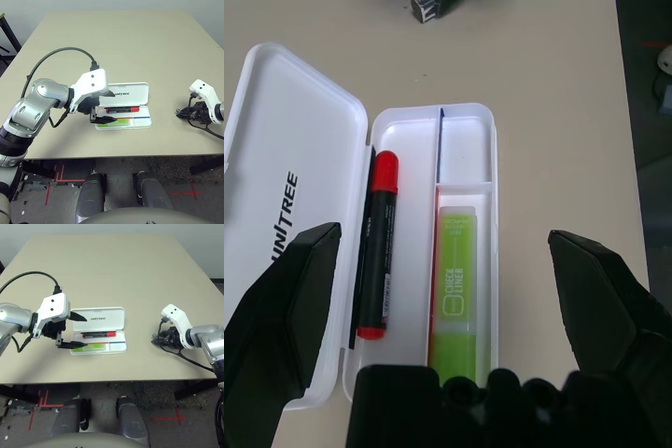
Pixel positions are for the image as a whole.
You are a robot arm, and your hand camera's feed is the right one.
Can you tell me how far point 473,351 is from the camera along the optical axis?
0.207 meters

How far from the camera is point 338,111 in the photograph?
24.6 cm

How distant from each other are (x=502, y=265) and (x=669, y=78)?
1294mm

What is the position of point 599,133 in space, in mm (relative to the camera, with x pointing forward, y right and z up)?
(253, 101, 60)

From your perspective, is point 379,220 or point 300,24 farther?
point 300,24

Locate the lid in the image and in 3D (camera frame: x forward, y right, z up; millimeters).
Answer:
[243,186], at (184, -107, 19)

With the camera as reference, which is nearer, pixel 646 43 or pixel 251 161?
pixel 251 161

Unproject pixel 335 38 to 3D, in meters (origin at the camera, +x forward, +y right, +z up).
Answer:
(0.317, -0.099, 0.163)

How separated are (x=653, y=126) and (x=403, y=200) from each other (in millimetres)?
1171

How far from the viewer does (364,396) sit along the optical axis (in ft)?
0.198

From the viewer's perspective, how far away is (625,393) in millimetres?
64

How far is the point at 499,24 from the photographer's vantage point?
0.298 metres

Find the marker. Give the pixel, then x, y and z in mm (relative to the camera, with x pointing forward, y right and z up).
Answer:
(378,248), at (228, -43, -16)

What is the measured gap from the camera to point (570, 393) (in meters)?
0.064

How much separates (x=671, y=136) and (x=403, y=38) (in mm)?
1116

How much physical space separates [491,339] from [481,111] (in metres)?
0.153

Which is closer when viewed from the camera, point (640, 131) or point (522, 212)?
point (522, 212)

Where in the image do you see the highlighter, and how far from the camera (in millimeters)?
[455,291], 216 millimeters

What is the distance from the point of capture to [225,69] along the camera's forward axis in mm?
322

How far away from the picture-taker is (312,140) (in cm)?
22.7
